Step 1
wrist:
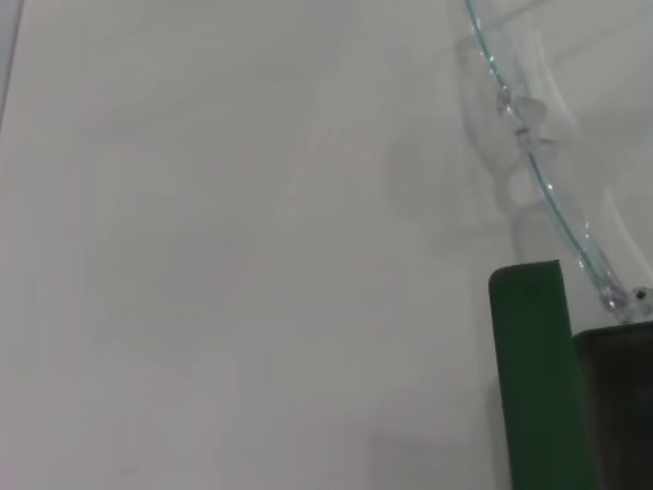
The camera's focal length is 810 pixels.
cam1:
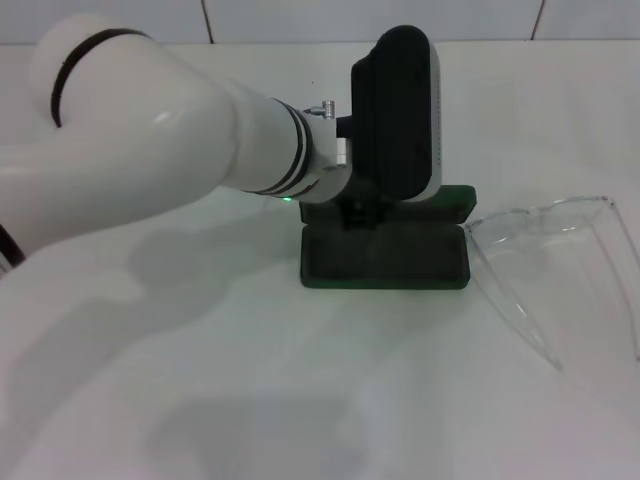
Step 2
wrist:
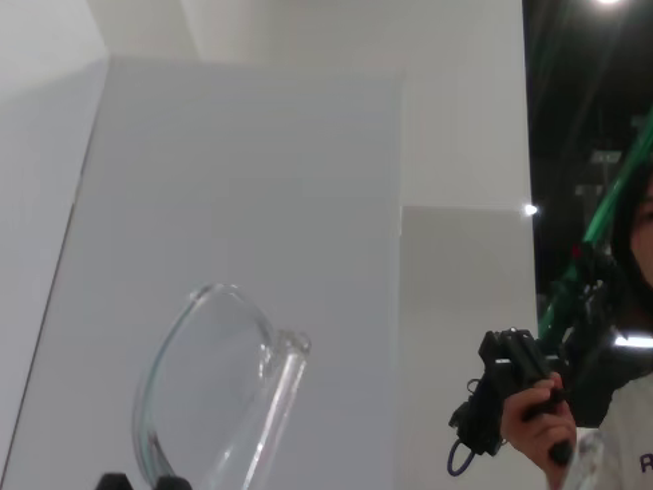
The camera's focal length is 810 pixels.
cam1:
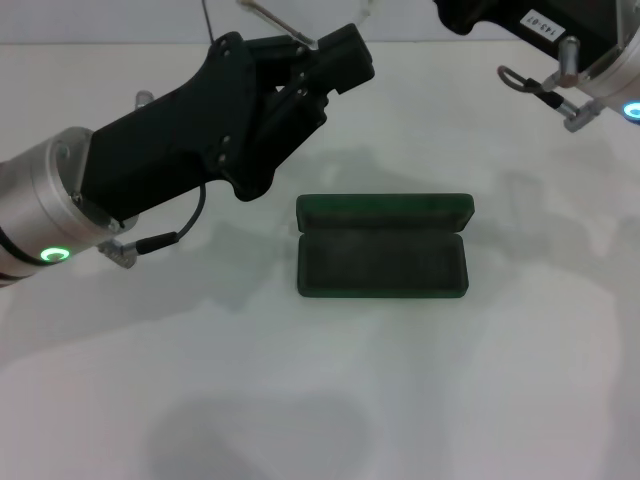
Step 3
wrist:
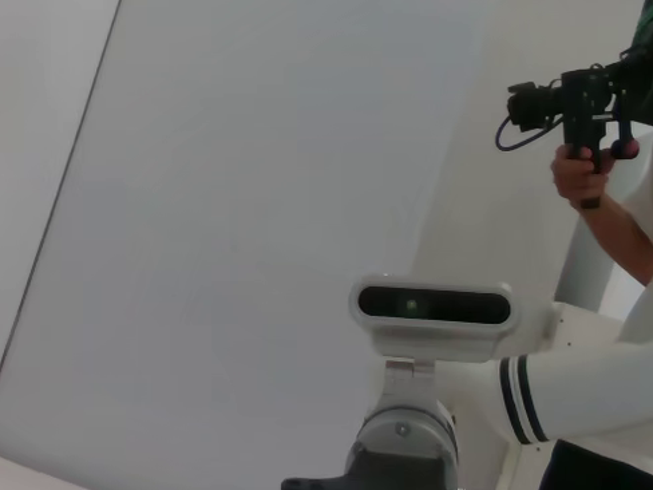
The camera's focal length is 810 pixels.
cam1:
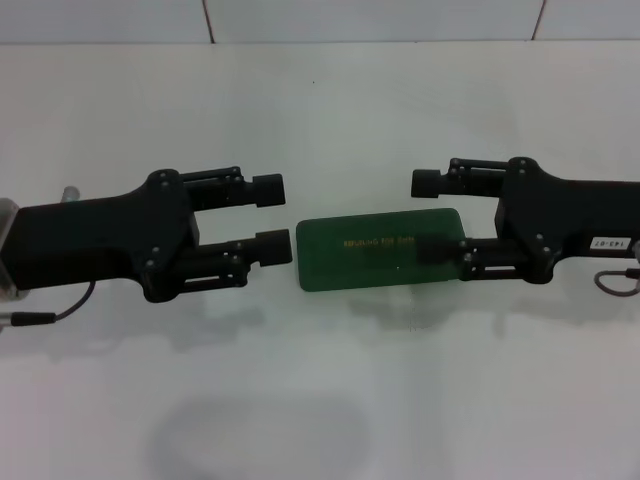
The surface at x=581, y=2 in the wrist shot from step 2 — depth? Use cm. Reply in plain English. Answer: Measured from the camera, the surface at x=581, y=2 in the wrist shot from step 2 is 433.5 centimeters away.
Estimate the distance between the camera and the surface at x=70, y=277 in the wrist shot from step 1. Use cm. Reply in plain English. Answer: The surface at x=70, y=277 in the wrist shot from step 1 appears at a camera distance of 36.9 centimeters.
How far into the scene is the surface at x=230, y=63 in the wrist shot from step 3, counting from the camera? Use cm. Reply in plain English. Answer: In camera coordinates, the surface at x=230, y=63 in the wrist shot from step 3 has a depth of 87.4 centimeters.
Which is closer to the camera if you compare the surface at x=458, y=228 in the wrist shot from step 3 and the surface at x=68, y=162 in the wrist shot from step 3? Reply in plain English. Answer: Of the surface at x=458, y=228 in the wrist shot from step 3 and the surface at x=68, y=162 in the wrist shot from step 3, the lower depth value goes to the surface at x=68, y=162 in the wrist shot from step 3.
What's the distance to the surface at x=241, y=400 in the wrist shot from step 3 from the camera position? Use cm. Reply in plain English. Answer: The distance from the camera to the surface at x=241, y=400 in the wrist shot from step 3 is 85.6 centimeters.
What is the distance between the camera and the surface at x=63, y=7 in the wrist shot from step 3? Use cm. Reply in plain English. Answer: The camera sees the surface at x=63, y=7 in the wrist shot from step 3 at a depth of 76.8 centimeters.
